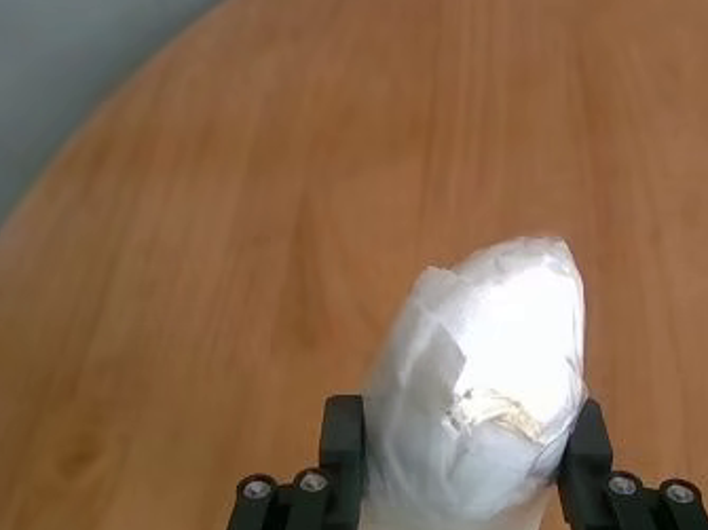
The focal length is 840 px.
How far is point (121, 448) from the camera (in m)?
0.413
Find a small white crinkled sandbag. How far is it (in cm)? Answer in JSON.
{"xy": [474, 393], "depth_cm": 13.5}
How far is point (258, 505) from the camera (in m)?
0.138
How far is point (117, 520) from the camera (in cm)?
38.6
